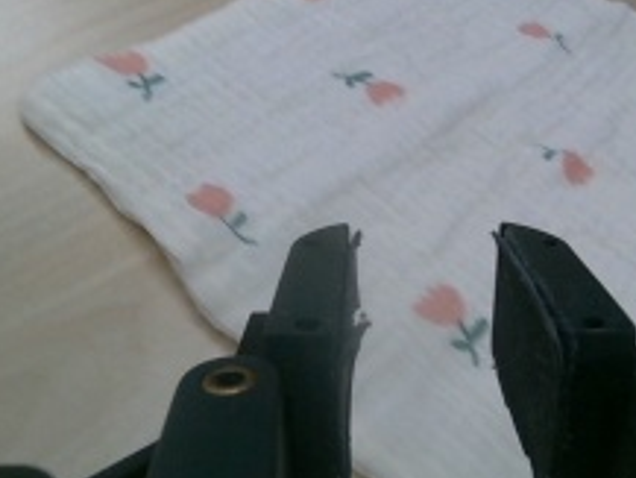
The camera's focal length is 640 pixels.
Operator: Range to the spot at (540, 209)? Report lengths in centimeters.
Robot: 23.9 centimeters.
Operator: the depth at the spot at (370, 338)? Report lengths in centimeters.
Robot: 19.6 centimeters.
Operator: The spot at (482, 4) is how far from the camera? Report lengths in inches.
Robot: 12.6 inches.
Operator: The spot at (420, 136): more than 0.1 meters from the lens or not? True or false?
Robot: True.
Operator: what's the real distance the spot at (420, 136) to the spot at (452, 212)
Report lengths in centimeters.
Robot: 3.9 centimeters.
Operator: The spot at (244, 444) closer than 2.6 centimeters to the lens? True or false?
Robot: False.
